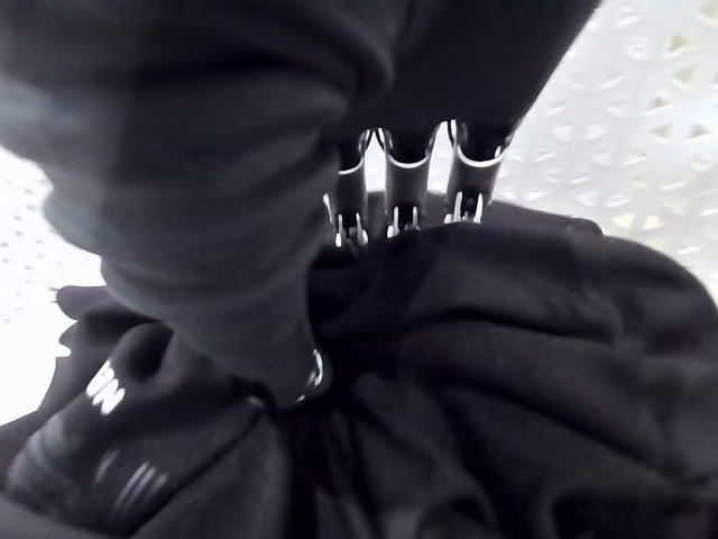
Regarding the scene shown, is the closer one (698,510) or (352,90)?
(352,90)

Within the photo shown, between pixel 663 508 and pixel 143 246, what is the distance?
160 mm

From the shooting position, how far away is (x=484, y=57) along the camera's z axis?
66 mm

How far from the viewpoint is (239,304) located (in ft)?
0.28

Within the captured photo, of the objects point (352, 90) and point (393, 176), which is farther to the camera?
point (393, 176)

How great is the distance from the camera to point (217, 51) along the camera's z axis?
47mm

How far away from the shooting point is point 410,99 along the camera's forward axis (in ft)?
0.24

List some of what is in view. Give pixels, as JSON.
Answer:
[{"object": "dark cloth", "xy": [471, 372]}]

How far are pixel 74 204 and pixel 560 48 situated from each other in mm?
93

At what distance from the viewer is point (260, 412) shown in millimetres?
113

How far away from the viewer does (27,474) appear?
10.4 cm

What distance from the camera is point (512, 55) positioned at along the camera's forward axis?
0.07m

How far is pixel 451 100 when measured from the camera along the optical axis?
0.251ft

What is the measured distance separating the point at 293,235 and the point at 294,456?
7.8 cm

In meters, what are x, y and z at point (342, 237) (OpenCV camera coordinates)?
(0.000, -0.019, 0.136)

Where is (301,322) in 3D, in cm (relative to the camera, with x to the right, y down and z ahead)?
(-1.2, 1.0, 10.1)

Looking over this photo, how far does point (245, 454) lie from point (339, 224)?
0.271ft
